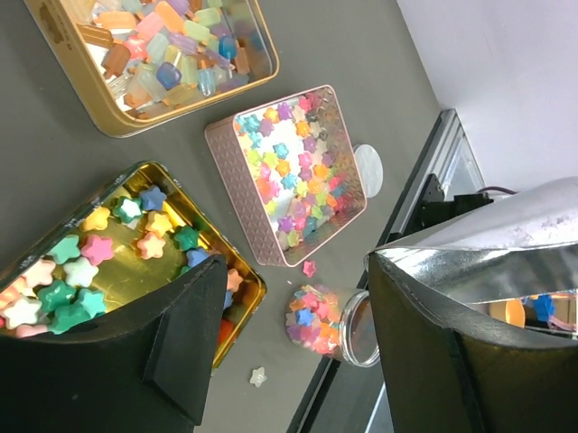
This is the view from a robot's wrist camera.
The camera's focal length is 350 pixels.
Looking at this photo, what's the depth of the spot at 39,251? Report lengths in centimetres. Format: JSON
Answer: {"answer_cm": 24.9}
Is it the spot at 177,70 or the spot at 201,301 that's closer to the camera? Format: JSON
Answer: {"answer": "spot at 201,301"}
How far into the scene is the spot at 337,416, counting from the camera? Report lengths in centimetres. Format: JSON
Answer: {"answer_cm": 49.2}
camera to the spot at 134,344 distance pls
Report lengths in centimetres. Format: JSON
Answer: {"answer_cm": 6.8}
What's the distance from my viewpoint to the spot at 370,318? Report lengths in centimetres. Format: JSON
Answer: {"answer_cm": 41.0}
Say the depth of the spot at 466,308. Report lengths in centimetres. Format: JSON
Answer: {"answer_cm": 8.9}
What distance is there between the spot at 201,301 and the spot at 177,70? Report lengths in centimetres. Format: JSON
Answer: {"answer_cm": 28.7}
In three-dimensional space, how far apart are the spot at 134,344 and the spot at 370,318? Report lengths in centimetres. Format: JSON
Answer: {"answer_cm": 37.5}
